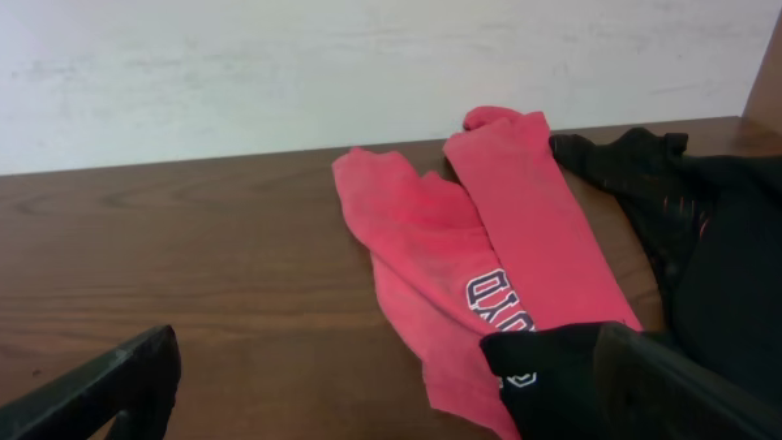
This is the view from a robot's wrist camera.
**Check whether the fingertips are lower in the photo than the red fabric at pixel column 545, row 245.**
yes

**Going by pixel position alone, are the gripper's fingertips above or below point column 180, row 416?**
above

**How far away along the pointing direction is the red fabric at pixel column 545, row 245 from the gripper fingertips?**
about 24.6 centimetres

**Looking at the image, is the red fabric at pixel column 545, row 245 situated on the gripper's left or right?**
right

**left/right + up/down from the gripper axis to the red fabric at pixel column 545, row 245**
right 13.8 centimetres, down 11.3 centimetres

